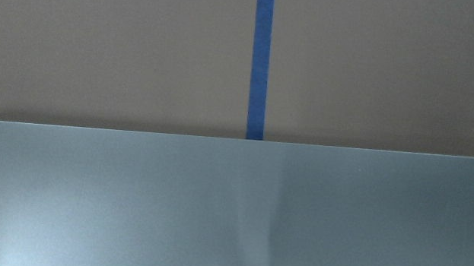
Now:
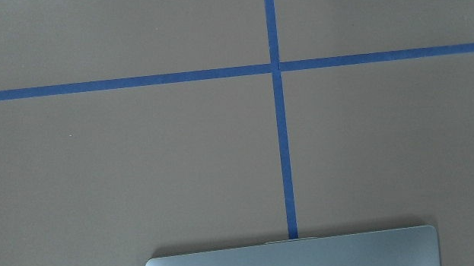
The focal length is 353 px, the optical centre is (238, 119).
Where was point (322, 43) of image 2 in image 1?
out of view
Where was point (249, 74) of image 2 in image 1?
out of view
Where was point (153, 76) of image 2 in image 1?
out of view
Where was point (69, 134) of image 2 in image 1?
out of view
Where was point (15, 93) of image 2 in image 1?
out of view
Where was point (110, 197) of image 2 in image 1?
out of view
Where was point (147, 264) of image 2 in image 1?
out of view
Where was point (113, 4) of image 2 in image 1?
out of view
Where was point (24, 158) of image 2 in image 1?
out of view
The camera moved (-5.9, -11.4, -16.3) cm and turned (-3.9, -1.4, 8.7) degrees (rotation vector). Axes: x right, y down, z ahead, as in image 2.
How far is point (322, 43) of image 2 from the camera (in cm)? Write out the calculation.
Match in image 1: out of view, so can't triangulate
Estimated depth: about 37.3 cm
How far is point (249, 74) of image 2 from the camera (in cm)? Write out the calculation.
Match in image 1: out of view, so can't triangulate
Estimated depth: about 37.3 cm
